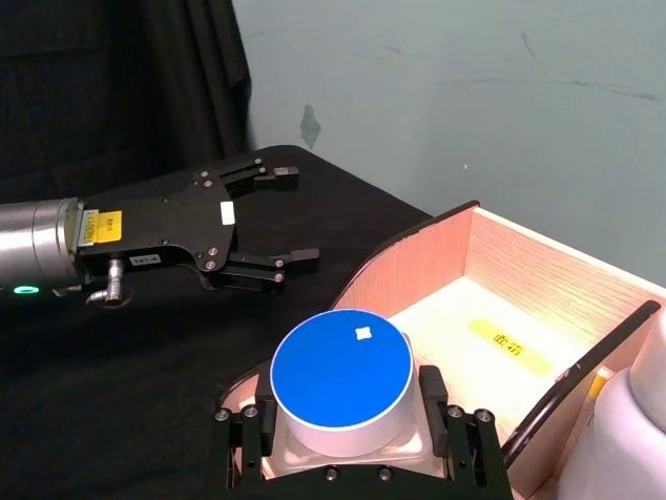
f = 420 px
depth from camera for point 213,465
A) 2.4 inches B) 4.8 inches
B
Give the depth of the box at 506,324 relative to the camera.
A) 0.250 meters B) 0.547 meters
A
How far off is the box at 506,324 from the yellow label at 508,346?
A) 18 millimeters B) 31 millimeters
A
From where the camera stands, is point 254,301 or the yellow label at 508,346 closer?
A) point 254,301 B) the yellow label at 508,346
B
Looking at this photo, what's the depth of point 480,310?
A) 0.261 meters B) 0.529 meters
A
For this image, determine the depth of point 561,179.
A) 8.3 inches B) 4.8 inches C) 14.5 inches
C
